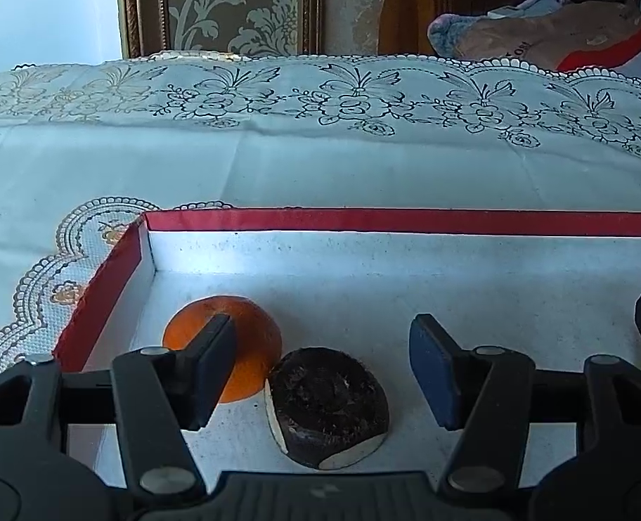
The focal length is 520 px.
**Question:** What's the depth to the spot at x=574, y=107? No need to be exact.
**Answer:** 470 mm

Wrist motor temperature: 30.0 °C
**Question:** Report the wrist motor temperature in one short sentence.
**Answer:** The wrist motor temperature is 30.0 °C.

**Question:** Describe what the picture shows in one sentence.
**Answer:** A black two-fingered gripper is held over a shallow white box with a red rim, which holds an orange round object and a dark round object with pale patches, on a bed or table covered with a pale embroidered cloth.

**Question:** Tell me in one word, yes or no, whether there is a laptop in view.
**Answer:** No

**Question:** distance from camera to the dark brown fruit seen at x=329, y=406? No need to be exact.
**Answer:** 169 mm

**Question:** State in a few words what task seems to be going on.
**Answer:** Picking up a round object from a box

